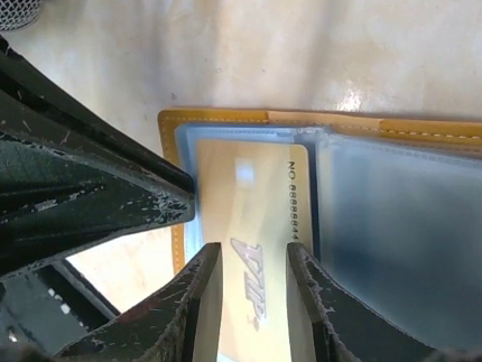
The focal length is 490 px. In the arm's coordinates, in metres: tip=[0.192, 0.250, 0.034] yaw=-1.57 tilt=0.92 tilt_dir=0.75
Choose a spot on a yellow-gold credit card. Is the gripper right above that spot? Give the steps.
Yellow-gold credit card: pixel (251, 174)
Going straight down, the gripper lands at: (285, 239)
Offset right in the image: about -0.014 m
Offset up in the image: about 0.020 m
Image right, in the arm's axes = (cos(yaw), sin(yaw)) = (cos(-1.57), sin(-1.57)) = (0.001, -1.000)
Image up, in the arm's axes = (-sin(yaw), cos(yaw)) = (1.000, 0.001)
Move = offset right * image right + offset up * image up = -0.014 * (0.001, -1.000) + 0.020 * (1.000, 0.001) = (0.020, 0.014) m
Target = tip + move = (0.192, 0.250) + (0.020, 0.014) = (0.212, 0.264) m
Distance to move = sqrt(0.020^2 + 0.014^2) = 0.024 m
Lined up (within 0.02 m)? 0.024 >= 0.02, so no
